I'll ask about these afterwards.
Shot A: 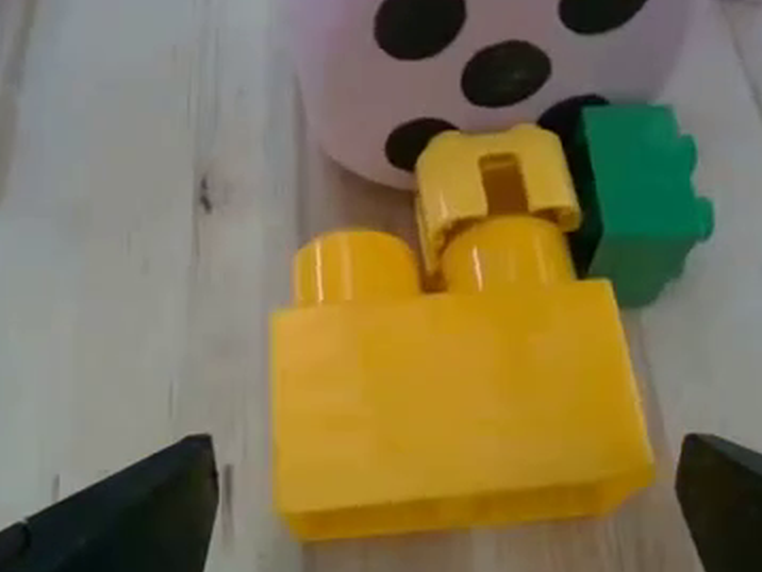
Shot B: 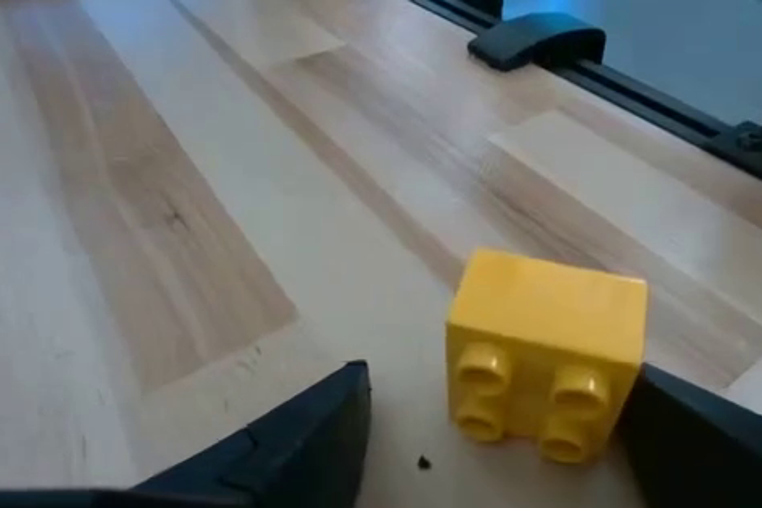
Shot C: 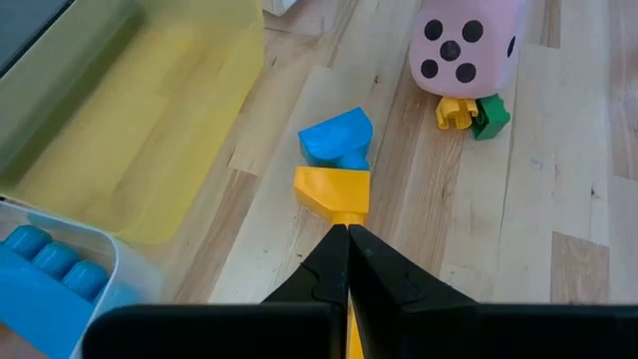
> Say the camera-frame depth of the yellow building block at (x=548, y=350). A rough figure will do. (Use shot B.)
About 8 cm.
